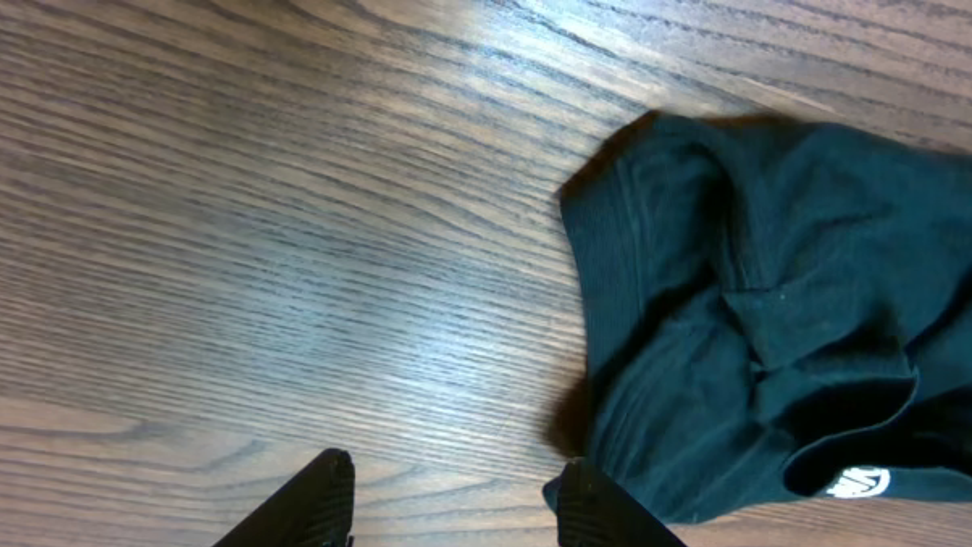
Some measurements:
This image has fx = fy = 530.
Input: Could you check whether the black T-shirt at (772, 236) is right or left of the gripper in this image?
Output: right
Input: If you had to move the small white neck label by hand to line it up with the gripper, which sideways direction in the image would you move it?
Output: left
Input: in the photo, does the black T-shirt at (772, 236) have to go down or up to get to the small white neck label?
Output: down
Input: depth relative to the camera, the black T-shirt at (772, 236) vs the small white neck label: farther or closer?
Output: closer
